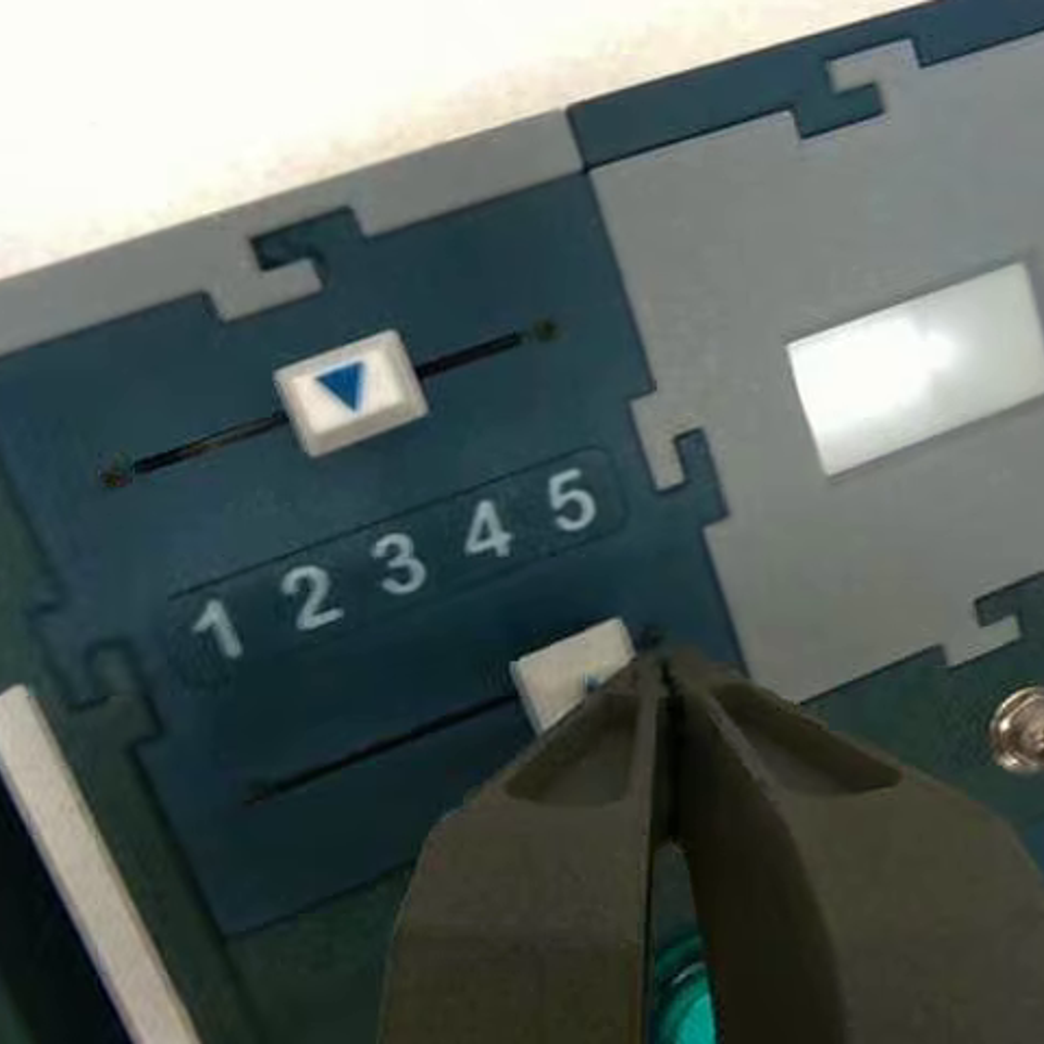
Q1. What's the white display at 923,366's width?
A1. 1.0 in

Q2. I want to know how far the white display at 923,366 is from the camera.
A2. 6.6 in

